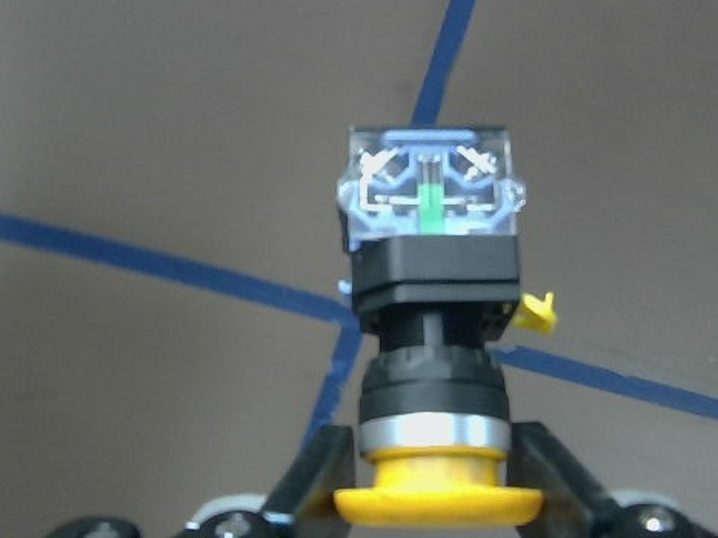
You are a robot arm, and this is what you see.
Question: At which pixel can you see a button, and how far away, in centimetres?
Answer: (435,386), 12.8 cm

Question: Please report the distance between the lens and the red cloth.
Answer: I don't see a red cloth.

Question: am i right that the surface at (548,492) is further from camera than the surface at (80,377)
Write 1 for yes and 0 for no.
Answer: 0

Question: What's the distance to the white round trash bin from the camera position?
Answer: I can't see the white round trash bin here.

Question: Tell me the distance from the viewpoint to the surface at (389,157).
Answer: 14.5 cm

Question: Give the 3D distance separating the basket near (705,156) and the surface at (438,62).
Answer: I can't see the basket here.

